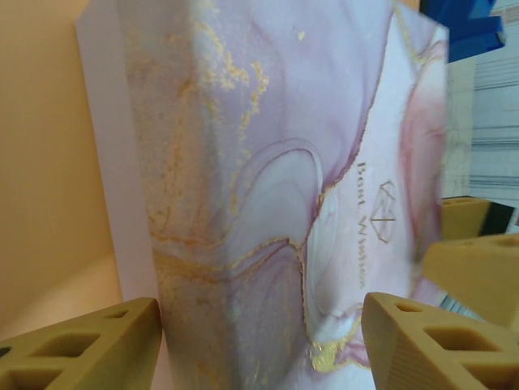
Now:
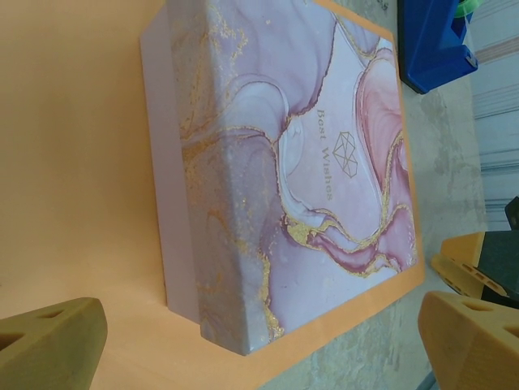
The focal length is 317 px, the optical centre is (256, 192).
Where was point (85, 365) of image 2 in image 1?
on the gripper
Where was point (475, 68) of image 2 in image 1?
[503, 45]
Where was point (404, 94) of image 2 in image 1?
hidden
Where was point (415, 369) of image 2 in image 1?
hidden
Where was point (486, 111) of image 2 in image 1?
[485, 83]
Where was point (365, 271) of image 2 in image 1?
hidden
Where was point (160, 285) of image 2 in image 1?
hidden
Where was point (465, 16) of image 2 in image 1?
out of view
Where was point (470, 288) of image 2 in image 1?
hidden
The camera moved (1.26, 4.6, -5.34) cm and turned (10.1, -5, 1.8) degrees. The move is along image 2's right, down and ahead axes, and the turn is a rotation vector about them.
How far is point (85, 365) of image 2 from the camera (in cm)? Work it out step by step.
Match in image 1: it moves with the camera, so can't triangulate
Estimated depth ~ 8.5 cm
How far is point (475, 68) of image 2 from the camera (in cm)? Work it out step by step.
Match in image 1: (503, 45)
Lens distortion: small
With the camera's turn undone = (503, 45) rotated by (-10.1, 5, -1.8) degrees = (528, 93)
Disparity in x = 528 - 475 = 53 px
Pixels from centre = 528 - 256 = 272 px
Depth = (focal length * move right - pixels from centre * move ahead) / disparity = (317 * 1.26 - 272 * (-5.34)) / 53 = (399.42 - (-1452.48)) / 53 = 1851.9 / 53 = 34.9 cm
